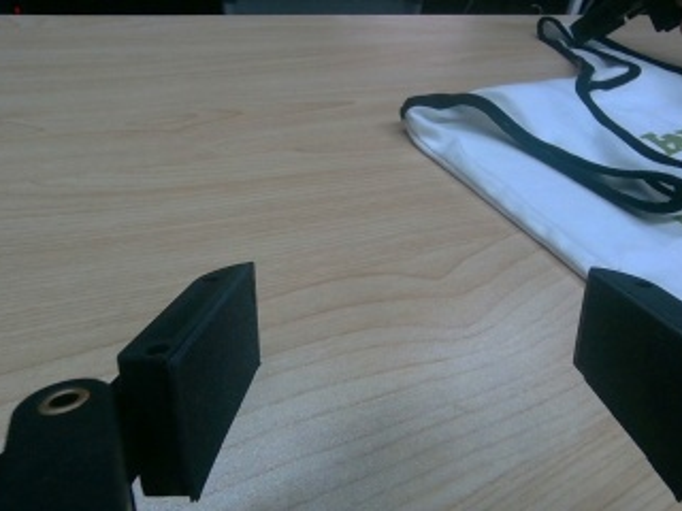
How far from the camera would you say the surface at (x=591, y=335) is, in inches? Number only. 3.6
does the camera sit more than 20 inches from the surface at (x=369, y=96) no
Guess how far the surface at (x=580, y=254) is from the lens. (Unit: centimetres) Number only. 19.2
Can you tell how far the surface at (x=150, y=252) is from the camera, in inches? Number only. 7.0
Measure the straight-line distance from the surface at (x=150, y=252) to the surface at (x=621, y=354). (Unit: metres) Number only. 0.159
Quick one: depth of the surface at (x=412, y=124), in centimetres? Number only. 25.8
